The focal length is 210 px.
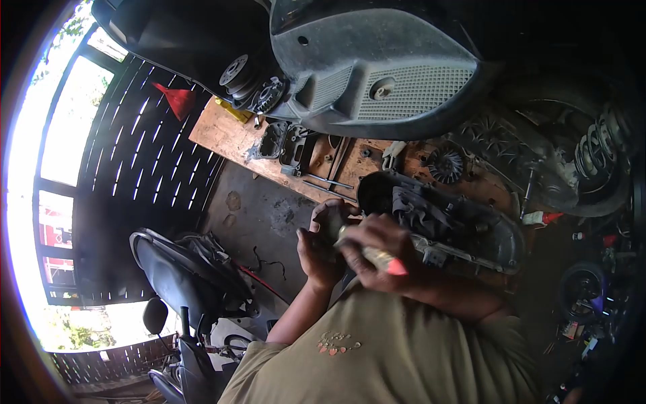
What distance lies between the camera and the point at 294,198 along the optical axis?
150.7 cm

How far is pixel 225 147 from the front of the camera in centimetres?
81.9

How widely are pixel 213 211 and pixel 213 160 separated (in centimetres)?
48.3

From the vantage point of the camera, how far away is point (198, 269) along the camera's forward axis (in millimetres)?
946

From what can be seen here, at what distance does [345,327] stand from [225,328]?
183.4cm

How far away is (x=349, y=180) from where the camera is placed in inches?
24.84

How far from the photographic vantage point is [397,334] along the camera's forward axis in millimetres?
205

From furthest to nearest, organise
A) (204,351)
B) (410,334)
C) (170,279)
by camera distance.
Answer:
(170,279) → (204,351) → (410,334)

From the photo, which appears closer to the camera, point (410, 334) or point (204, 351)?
point (410, 334)

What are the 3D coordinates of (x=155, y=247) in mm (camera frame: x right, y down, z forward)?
(-1028, 259, 895)

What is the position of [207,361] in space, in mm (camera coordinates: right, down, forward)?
(-403, 527, 447)

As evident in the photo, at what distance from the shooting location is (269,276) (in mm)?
1387

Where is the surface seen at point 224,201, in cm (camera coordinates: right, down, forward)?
(-94.3, -1.8, 171.8)

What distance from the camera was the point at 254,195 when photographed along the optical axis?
162.1 cm

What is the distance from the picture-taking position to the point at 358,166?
62.9 cm

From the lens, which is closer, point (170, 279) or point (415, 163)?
point (415, 163)

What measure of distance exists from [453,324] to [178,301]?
3.871 ft

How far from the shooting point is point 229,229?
1.674m

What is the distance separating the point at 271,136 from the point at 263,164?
0.359ft

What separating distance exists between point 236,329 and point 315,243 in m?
1.731

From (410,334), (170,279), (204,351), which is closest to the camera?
(410,334)

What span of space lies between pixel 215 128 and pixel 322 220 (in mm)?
903
